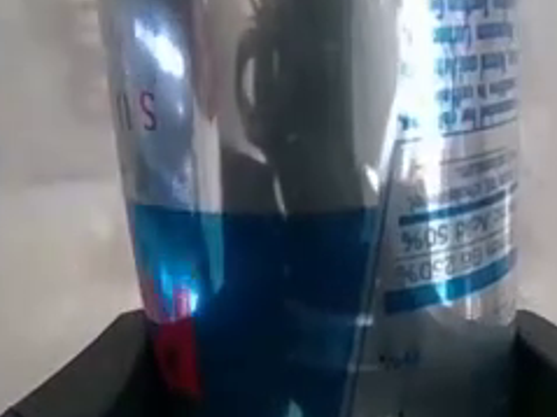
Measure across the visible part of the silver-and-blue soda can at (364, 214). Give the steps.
Actual size ~ 4.2 cm
Endpoints: (131, 214), (509, 214)
Size in pixels = 509 - 131 = 378 px
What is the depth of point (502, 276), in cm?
8.5
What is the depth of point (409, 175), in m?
0.075
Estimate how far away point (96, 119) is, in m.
0.184
